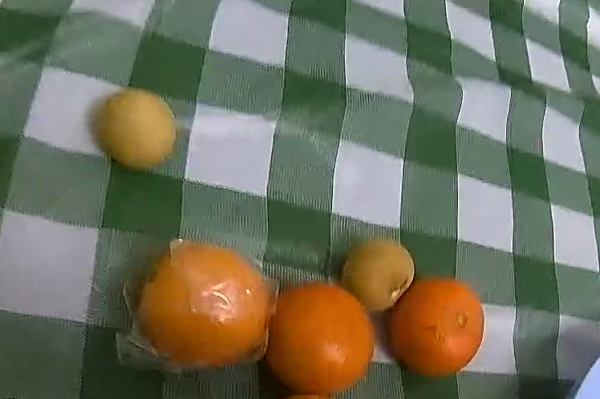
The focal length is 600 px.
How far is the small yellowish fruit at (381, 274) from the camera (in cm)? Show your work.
Physical span ≈ 2.6 cm
Endpoints: (352, 246), (402, 294)
Span in the image = √((402 - 352)² + (294 - 246)²) = 69 px
Depth = focal length × physical span / span in the image = 600 × 2.6 / 69 = 22.6 cm
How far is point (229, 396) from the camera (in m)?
0.195
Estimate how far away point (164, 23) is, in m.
0.213
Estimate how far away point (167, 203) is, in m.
0.201
